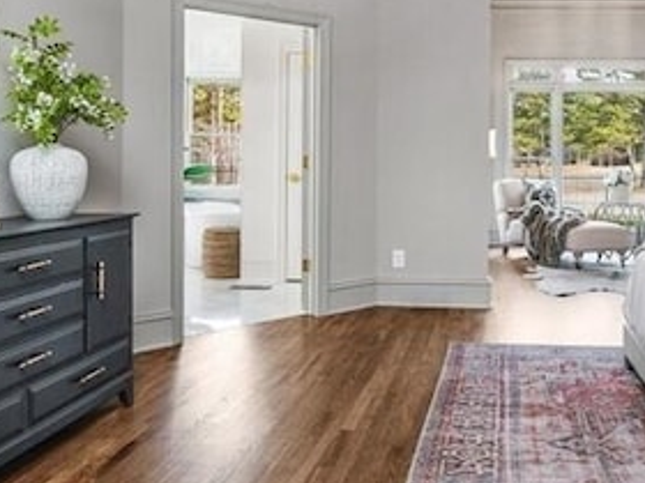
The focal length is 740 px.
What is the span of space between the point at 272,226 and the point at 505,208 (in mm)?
2941

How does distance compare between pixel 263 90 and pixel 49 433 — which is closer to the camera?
pixel 49 433

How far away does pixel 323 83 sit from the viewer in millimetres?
5039

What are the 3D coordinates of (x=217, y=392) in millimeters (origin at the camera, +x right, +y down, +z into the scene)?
(-468, 694, 3636)

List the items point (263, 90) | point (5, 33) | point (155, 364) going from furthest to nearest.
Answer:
point (263, 90)
point (155, 364)
point (5, 33)

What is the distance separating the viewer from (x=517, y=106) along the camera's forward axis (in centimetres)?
871

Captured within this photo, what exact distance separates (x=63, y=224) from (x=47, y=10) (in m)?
1.25

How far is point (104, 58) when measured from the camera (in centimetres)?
413

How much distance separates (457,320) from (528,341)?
691 mm

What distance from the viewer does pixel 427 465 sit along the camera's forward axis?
266cm

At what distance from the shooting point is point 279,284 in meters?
6.51

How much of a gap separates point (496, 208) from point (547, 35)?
2.18 m

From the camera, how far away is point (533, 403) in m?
3.22

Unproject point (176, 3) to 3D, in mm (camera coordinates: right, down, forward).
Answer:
(-846, -1418, 4421)

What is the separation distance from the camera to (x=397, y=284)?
213 inches

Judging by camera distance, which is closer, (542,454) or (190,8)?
(542,454)

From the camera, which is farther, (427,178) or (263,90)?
(263,90)

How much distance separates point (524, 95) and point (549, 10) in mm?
1059

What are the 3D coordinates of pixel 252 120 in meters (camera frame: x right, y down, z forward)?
(-0.60, -1.10, 6.70)

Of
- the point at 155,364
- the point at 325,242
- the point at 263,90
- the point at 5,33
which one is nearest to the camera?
the point at 5,33

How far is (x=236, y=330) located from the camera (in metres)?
4.90

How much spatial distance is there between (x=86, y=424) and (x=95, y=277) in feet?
2.05

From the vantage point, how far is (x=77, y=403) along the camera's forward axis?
307 cm
